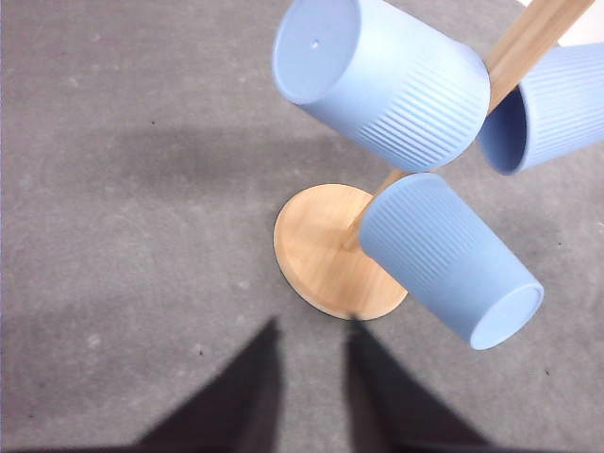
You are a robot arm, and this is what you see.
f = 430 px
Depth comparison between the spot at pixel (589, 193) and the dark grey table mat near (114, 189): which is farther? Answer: The spot at pixel (589, 193) sits farther back.
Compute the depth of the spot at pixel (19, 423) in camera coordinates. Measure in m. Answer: I'd estimate 0.285 m.
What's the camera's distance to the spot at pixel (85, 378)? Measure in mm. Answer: I'd estimate 312 mm.
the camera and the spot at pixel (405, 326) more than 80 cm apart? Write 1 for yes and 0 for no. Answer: 0
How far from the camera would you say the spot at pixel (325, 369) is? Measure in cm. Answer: It's roughly 37.2 cm from the lens.
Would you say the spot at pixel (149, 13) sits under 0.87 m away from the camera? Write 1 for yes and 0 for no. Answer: 1
